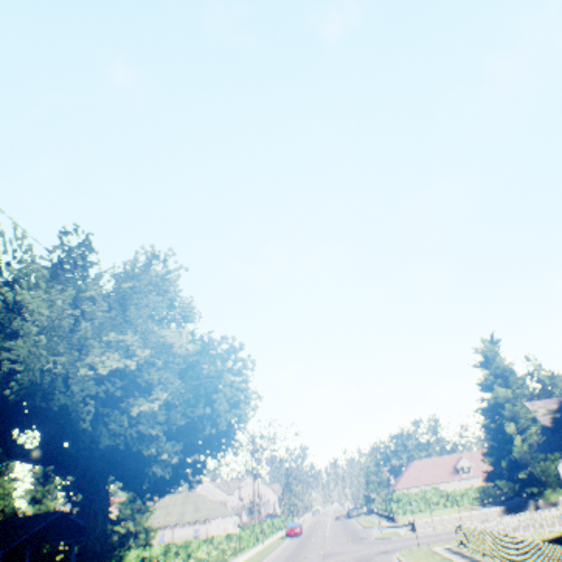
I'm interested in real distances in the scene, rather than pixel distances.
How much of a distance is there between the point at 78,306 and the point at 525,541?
29.2 m

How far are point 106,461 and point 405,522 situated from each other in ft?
117

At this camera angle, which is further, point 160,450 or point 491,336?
point 491,336

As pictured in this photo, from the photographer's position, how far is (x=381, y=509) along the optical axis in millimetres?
75154

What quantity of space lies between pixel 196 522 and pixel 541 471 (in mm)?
52321

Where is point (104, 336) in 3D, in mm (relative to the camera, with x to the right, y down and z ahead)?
(-9070, 3001, 26911)

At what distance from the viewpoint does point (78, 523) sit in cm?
4171

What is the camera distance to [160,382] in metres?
28.4

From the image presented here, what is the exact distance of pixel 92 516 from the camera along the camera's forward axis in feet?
103

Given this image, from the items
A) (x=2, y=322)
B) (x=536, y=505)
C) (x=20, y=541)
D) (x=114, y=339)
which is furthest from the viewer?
(x=536, y=505)

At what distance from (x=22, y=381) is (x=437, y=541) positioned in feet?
88.4

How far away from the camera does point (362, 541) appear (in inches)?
1584

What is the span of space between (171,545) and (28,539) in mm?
16324

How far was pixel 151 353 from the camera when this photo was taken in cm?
2676

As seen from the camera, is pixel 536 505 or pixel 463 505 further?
pixel 463 505

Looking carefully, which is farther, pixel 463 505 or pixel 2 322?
pixel 463 505

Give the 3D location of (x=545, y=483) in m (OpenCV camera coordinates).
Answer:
(23.75, 18.25, 41.94)

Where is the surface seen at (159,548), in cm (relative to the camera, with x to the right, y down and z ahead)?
(-1163, 2632, 4909)

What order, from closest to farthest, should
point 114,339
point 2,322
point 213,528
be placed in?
point 114,339 → point 2,322 → point 213,528

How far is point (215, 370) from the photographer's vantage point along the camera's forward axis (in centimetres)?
3179

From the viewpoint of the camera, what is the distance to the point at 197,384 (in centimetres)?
3085

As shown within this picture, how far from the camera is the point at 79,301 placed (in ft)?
112

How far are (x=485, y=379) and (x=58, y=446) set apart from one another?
36.5 meters
